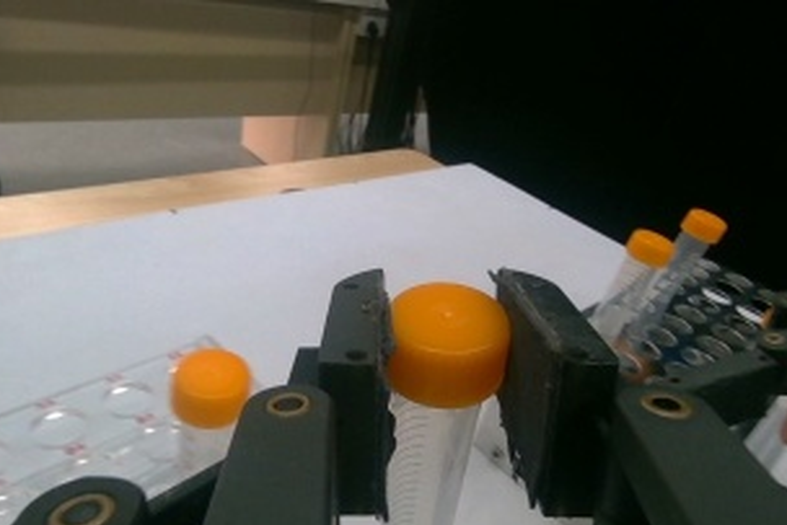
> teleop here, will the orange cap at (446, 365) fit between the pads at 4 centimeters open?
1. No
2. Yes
2.
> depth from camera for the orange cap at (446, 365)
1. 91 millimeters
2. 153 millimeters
1.
